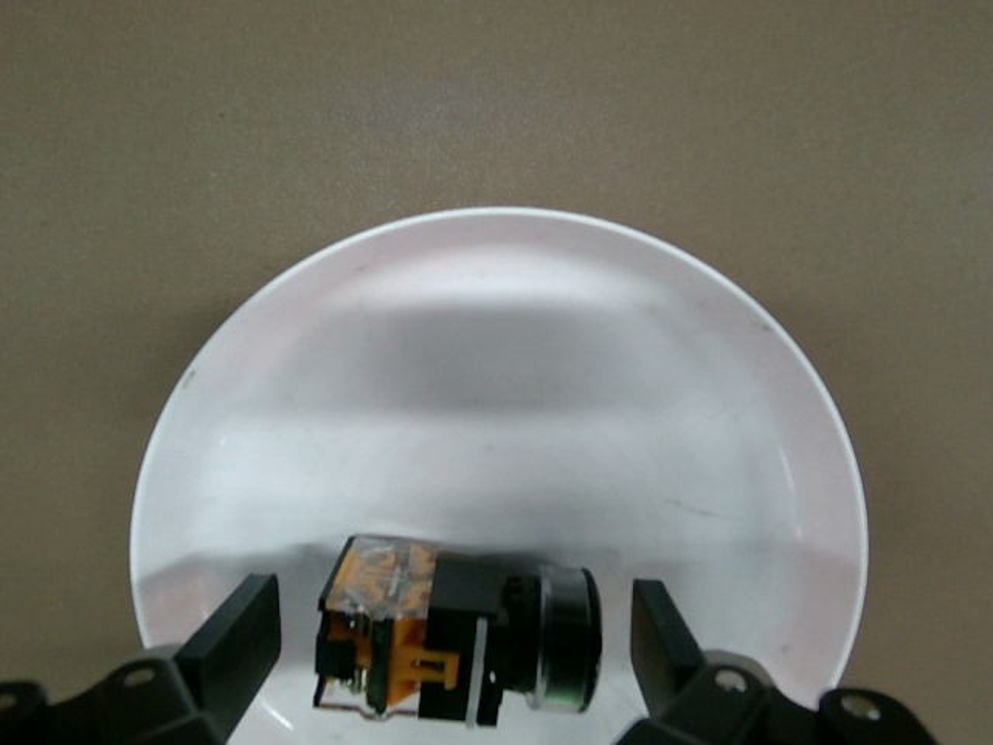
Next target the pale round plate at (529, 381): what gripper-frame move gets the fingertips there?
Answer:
Move 0.7 inches right, 2.3 inches up and 0.1 inches forward.
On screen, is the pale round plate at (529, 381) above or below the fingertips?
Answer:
In the camera image, the pale round plate at (529, 381) is above the fingertips.
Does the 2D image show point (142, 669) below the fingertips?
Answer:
Yes.
